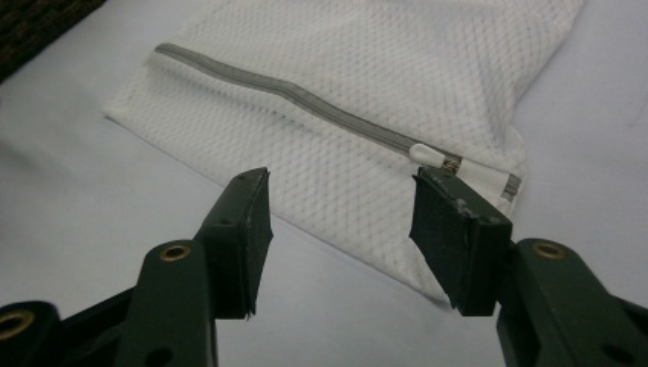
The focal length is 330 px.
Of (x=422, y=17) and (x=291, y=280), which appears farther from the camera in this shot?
(x=422, y=17)

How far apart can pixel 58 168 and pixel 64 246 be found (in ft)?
0.225

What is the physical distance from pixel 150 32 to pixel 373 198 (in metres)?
0.263

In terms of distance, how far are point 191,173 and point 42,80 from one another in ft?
0.679

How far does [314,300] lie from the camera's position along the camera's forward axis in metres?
0.164

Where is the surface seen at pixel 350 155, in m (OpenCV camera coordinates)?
(0.016, -0.017, 0.200)

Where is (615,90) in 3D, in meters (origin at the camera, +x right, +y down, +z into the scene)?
(0.171, -0.054, 0.193)

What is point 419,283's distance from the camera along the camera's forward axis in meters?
0.160

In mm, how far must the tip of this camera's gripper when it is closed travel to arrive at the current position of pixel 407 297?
73

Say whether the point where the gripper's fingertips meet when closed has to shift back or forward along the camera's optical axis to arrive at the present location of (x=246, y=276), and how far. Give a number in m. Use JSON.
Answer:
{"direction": "back", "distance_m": 0.038}

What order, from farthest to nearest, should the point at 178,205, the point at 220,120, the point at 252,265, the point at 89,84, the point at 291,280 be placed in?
the point at 89,84 → the point at 220,120 → the point at 178,205 → the point at 291,280 → the point at 252,265

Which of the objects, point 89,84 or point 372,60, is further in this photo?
point 89,84

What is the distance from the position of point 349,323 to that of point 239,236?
10.6 centimetres

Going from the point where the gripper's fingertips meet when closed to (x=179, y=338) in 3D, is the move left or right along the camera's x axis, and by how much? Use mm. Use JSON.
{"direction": "left", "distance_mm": 30}

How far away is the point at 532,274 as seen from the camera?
6.2 cm

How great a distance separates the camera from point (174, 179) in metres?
0.215

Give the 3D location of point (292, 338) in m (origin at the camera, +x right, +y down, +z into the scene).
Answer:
(-0.014, 0.073, 0.156)

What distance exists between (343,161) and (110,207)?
153mm

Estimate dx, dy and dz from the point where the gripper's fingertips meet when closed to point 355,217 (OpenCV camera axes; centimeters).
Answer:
(0.9, 1.2, 6.8)

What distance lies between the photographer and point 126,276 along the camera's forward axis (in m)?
0.187

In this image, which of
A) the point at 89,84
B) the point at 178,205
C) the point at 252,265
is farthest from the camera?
the point at 89,84

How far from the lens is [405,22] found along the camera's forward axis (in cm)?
24.5

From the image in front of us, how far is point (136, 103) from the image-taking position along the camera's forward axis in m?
0.257

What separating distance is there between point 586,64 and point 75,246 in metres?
0.336

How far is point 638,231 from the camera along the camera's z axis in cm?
15.5

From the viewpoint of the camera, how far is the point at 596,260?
152 mm

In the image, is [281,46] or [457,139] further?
[281,46]
